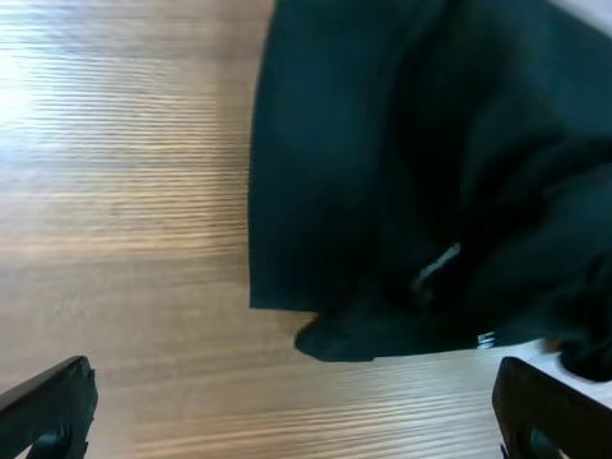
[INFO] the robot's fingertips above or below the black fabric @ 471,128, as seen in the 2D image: Below.
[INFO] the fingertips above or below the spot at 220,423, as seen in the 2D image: Above.
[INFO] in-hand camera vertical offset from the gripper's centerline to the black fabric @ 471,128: Up: 3.0 cm.
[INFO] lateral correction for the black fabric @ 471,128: Right: 8.2 cm.
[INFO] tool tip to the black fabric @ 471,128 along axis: 12.6 cm.
